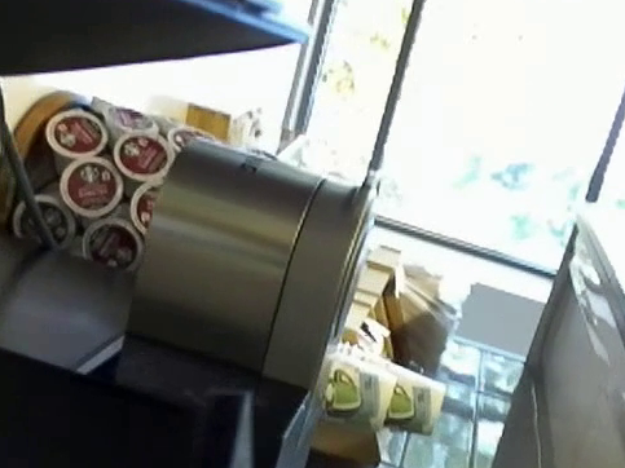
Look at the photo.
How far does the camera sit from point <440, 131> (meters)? 3.36
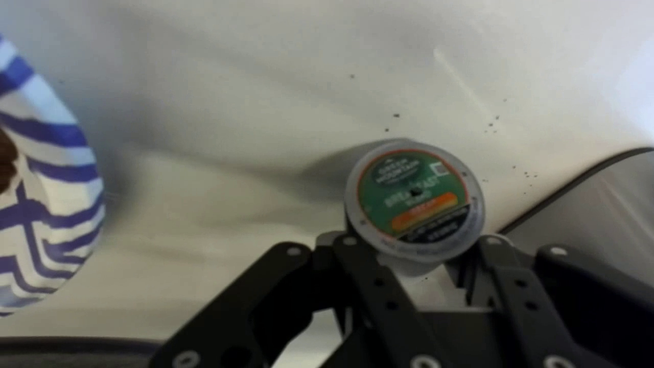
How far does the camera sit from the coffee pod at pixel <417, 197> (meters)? 0.14
